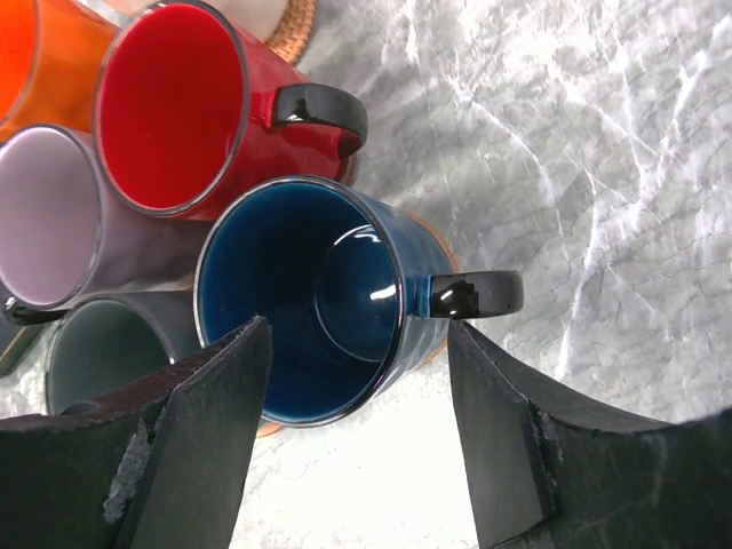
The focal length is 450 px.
[request] How far does the camera sit from point (418,173)? In millimeters, please.
[reply] 238 mm
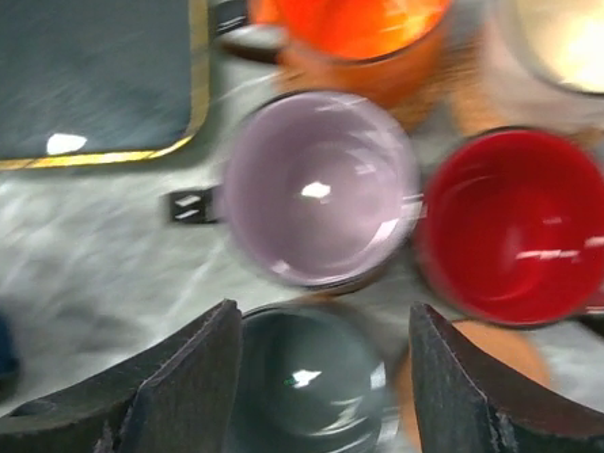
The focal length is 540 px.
[request] How far does the camera sit from point (391,304)? In millimeters, please.
[reply] 318 mm
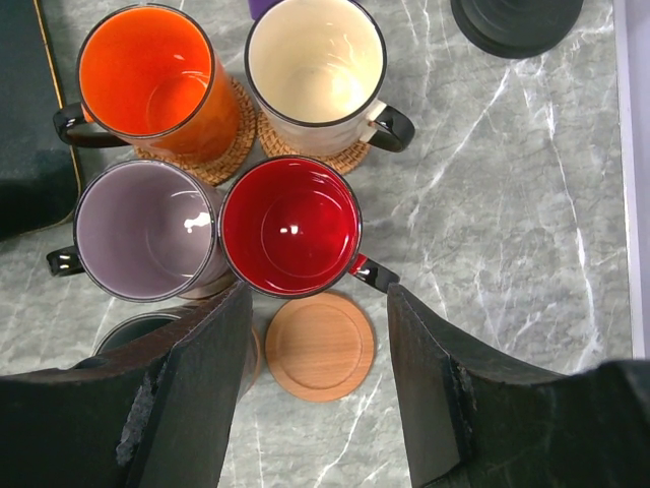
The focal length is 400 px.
[request] How far does the camera sit from point (558,252)? In millimeters, please.
[reply] 333 mm
